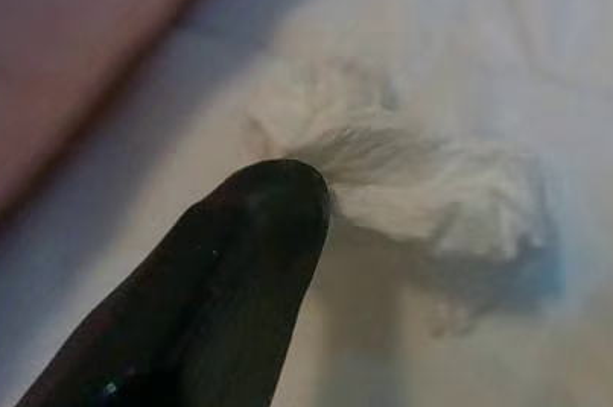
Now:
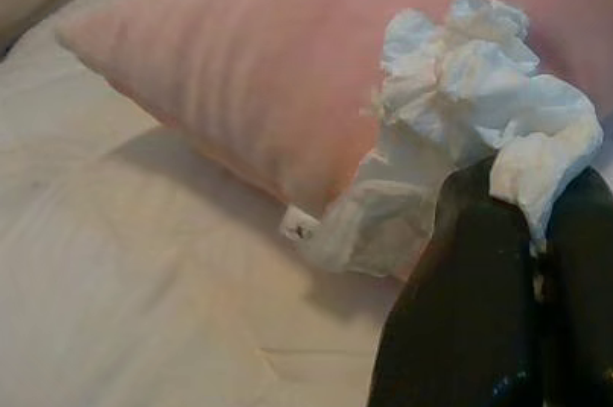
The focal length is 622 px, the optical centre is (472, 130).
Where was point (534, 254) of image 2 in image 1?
on the gripper
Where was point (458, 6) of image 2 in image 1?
moved
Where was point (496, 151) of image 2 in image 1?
moved
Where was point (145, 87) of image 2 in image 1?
out of view
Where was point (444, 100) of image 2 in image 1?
moved
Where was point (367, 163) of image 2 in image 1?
moved
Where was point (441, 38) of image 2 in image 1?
moved
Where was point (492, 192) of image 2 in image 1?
on the gripper
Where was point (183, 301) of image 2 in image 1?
out of view
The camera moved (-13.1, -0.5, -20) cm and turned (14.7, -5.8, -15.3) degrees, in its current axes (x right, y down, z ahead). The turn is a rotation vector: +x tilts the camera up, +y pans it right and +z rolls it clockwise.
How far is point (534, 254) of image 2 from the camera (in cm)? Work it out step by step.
Same point in image 1: it moves with the camera, so can't triangulate
Depth: about 7.0 cm
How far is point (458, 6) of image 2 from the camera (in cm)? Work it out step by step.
Same point in image 1: it moved, so can't triangulate
Depth: about 11.1 cm
